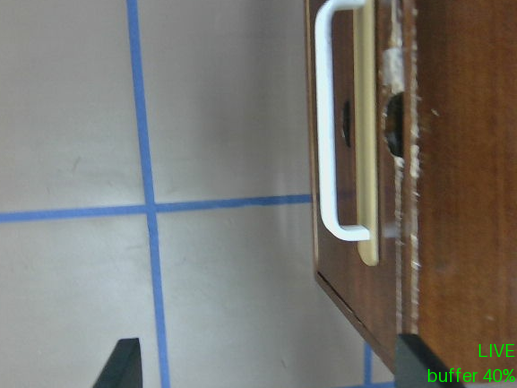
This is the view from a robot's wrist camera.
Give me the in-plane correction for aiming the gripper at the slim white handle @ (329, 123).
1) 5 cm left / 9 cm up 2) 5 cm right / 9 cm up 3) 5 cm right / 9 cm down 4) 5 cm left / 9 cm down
2

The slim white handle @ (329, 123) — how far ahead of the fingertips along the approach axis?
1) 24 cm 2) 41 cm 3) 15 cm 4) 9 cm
3

